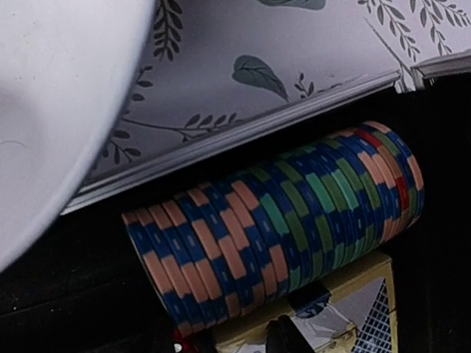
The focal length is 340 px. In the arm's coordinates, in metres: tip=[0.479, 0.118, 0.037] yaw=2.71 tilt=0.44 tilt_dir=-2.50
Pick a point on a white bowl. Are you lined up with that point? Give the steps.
White bowl: pixel (22, 15)
Where the gripper would land: (219, 330)
Gap right in the image ≈ -0.058 m
Gap up in the image ≈ 0.099 m
Image right, in the arm's axes = (cos(yaw), sin(yaw)) = (cos(2.71), sin(2.71)) = (-0.908, 0.418)
Image up, in the arm's axes = (-sin(yaw), cos(yaw)) = (-0.418, -0.908)
Move = gap right × image right + gap up × image up = -0.058 × (-0.908, 0.418) + 0.099 × (-0.418, -0.908) = (0.011, -0.114) m
Target = tip + move = (0.479, 0.118) + (0.011, -0.114) = (0.490, 0.004) m
Distance to move = √(0.011² + (-0.114)²) = 0.115 m
Lined up (within 0.02 m)? 0.115 ≥ 0.02, so no
